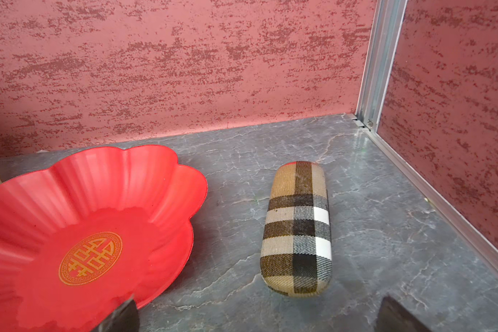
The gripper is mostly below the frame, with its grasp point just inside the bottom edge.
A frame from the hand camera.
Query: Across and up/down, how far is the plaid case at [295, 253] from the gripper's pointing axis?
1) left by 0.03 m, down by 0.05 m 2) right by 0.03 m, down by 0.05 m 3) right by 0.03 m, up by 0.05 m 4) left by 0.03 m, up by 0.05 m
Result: 2) right by 0.03 m, down by 0.05 m
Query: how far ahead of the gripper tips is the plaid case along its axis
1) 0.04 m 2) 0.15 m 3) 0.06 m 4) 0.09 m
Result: 4) 0.09 m
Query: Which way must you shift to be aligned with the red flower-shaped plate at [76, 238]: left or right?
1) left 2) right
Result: 1) left
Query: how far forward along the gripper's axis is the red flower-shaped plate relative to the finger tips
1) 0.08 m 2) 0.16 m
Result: 2) 0.16 m
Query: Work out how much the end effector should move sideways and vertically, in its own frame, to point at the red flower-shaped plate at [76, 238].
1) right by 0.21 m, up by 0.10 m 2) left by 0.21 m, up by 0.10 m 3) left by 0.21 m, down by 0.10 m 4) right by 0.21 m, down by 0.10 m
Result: 3) left by 0.21 m, down by 0.10 m
